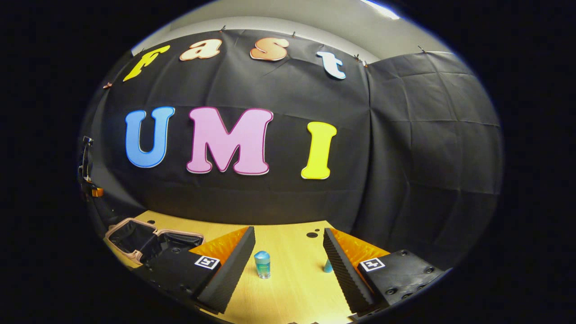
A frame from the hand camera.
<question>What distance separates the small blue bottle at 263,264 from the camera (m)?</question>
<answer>Around 0.292 meters</answer>
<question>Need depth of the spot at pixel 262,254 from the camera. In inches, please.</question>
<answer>Around 11.8 inches</answer>
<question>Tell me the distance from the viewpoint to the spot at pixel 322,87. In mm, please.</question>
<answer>Around 666 millimeters</answer>
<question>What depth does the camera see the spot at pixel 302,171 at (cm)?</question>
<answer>Around 65.9 centimeters</answer>
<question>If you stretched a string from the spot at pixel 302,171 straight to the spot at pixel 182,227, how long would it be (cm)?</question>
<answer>Around 68.8 centimeters</answer>
